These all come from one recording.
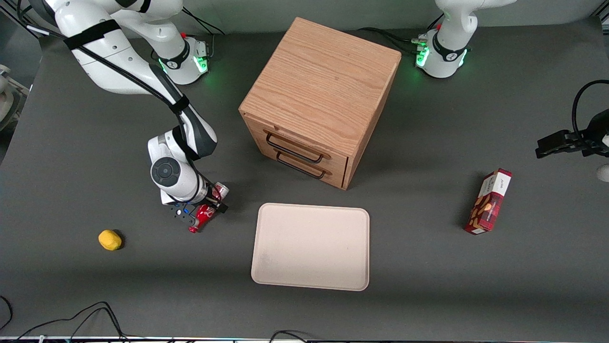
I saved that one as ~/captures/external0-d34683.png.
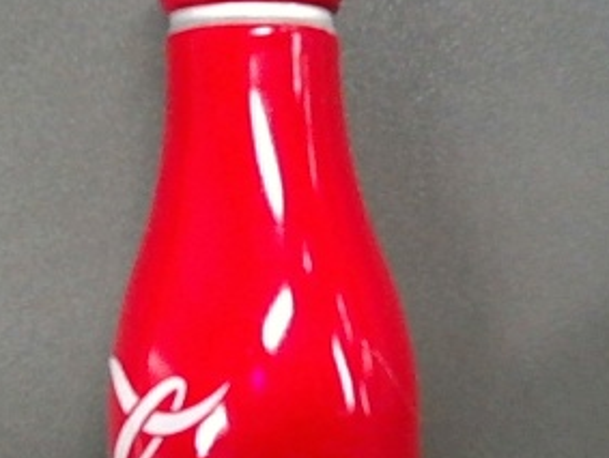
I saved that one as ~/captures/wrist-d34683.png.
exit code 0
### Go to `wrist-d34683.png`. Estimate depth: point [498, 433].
16.8 centimetres.

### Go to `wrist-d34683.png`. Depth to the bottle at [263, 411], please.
11.5 centimetres.

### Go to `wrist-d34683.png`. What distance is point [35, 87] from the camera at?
16.0 centimetres.

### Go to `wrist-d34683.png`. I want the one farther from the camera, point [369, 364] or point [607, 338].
Point [607, 338].

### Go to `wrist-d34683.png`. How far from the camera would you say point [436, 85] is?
16.4 centimetres.

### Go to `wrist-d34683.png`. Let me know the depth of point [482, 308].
16.6 centimetres.

